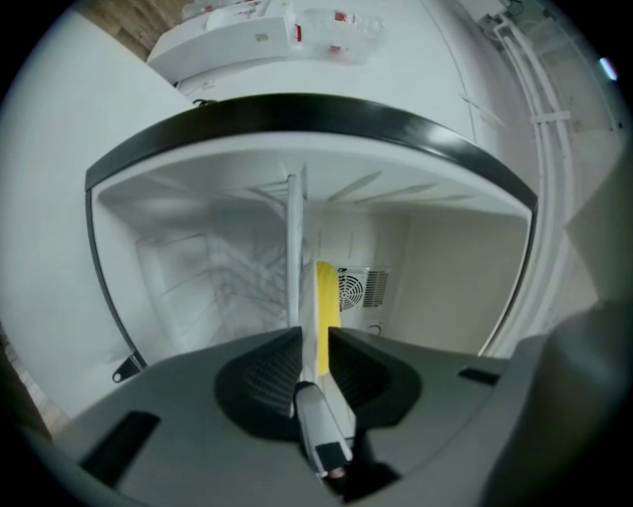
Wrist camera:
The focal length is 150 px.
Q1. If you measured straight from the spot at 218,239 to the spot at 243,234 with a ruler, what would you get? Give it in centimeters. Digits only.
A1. 5

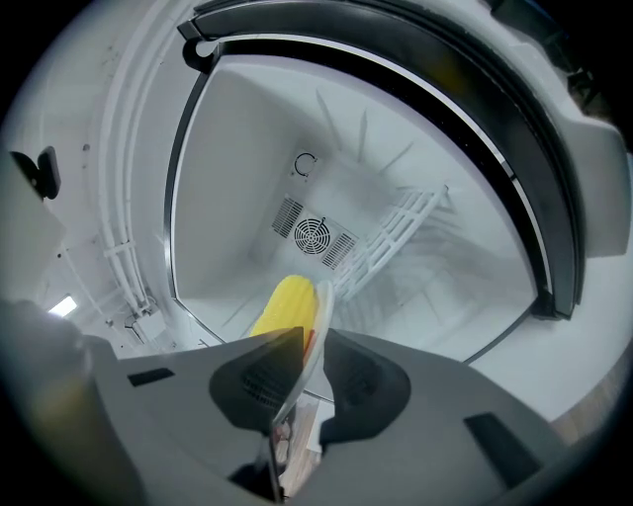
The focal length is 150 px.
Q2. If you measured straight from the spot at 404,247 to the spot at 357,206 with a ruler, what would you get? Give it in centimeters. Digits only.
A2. 13

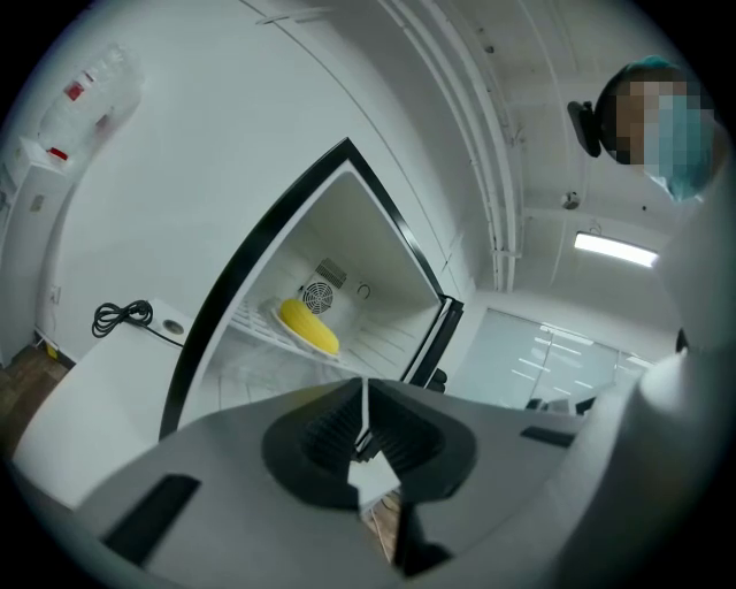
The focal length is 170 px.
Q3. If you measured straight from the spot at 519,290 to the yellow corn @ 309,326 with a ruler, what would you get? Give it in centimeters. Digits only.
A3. 327

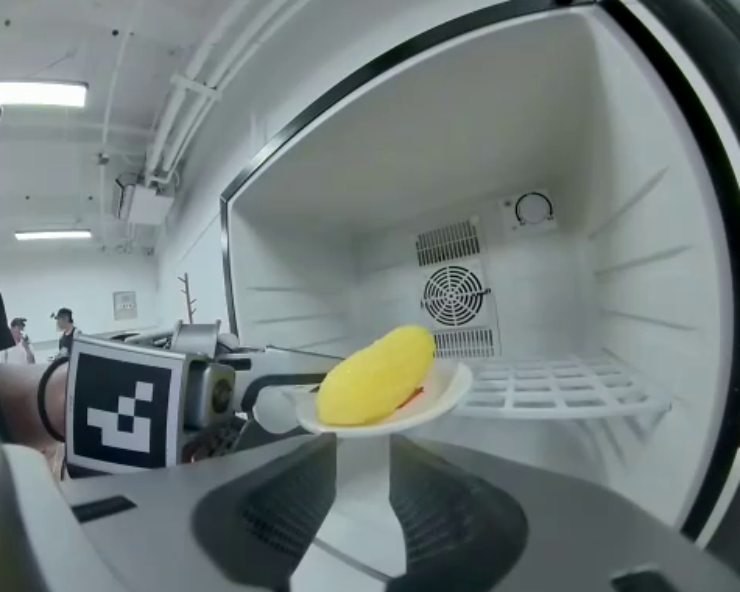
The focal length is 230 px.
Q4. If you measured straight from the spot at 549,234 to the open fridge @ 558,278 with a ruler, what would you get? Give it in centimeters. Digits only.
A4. 5

